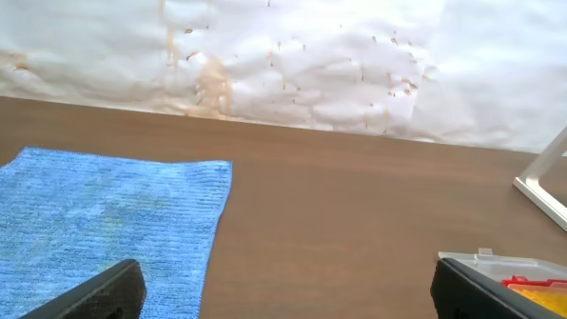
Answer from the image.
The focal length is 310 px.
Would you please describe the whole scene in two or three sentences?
A brown surface has a blue, ribbed-looking cloth on the left and a clear container with red and yellow parts at the lower right. Behind it is a wrinkled white sheet with brownish stains, and part of a white frame-like object shows at the right edge. Two dark gripper fingers reach in from the bottom corners.
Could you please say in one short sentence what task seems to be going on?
The task isn't clear from this photo, though the open gripper is facing a table with a blue cloth and a clear container.
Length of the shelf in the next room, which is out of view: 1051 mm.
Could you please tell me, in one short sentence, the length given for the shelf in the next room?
The shelf in the next room is given as 1051 mm long.
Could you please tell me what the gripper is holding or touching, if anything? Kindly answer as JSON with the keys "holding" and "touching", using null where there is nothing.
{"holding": null, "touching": null}
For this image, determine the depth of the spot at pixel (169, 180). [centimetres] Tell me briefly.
Roughly 41.6 cm.
